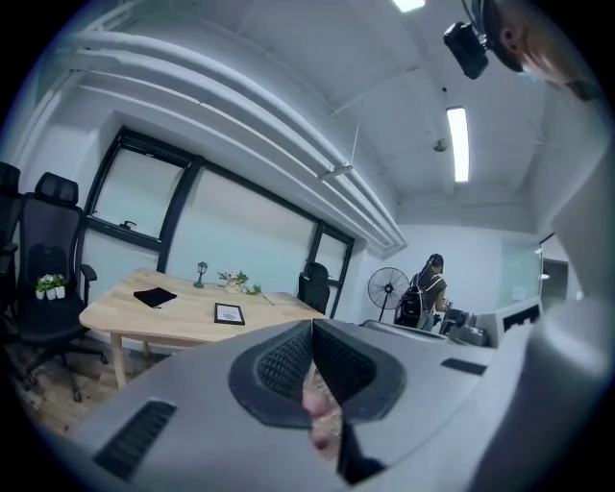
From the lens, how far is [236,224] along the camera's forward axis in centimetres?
141.8

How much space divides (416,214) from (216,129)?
358.7 cm

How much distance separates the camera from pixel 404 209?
2916mm

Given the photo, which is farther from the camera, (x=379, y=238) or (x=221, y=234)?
(x=379, y=238)

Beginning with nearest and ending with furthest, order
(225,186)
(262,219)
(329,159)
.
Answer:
(329,159), (225,186), (262,219)

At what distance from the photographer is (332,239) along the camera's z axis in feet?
7.614

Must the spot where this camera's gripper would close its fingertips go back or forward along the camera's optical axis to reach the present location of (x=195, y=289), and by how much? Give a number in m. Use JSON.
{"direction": "forward", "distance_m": 0.675}

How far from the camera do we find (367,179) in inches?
85.78

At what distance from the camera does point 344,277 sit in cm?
254.5

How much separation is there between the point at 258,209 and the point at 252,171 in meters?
0.446

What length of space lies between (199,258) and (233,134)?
1189mm

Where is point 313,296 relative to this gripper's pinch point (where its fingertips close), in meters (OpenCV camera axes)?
(0.025, 0.388, 1.126)

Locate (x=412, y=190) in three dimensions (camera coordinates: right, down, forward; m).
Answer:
(2.291, -1.255, 2.703)

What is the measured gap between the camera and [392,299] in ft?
7.521

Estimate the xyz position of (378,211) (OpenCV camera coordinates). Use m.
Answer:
(0.881, -0.453, 1.737)

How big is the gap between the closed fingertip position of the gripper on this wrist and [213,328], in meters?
0.647

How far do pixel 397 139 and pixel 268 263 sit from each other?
2.608 metres

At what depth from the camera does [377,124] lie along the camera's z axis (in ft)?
5.208

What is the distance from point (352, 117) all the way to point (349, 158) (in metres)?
0.613

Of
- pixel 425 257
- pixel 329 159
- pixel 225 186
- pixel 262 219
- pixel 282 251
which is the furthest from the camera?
pixel 425 257

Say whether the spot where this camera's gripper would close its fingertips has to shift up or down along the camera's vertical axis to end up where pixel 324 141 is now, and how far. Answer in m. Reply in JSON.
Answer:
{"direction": "up", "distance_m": 0.842}

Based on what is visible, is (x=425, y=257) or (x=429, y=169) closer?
(x=429, y=169)

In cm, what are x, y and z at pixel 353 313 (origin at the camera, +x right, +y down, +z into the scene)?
(82.2, 128.1, 254.6)

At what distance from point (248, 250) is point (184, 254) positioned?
2.153 ft

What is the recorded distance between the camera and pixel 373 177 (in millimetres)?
2292

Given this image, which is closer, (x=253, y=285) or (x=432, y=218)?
(x=253, y=285)

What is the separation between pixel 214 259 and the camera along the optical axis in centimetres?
130.1
